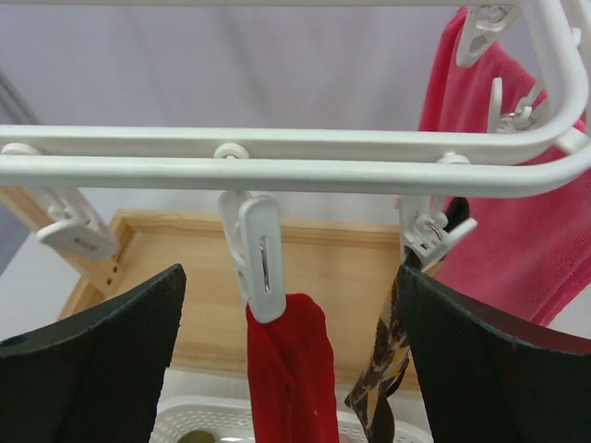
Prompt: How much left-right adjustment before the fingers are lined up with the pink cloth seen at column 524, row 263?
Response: 165 millimetres right

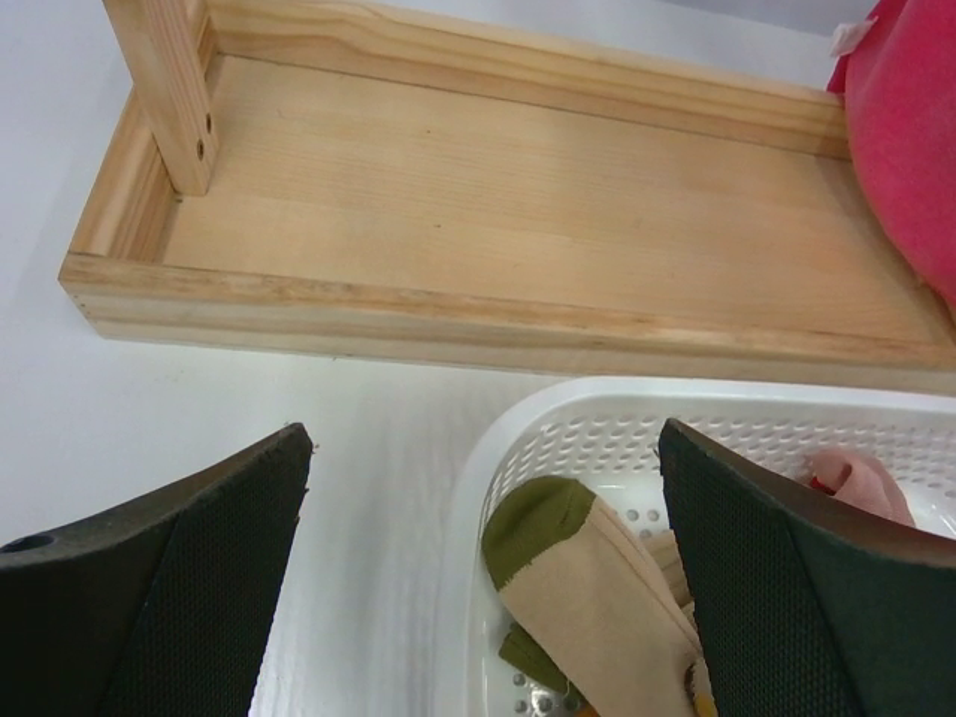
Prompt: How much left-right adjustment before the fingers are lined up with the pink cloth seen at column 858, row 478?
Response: 180 millimetres right

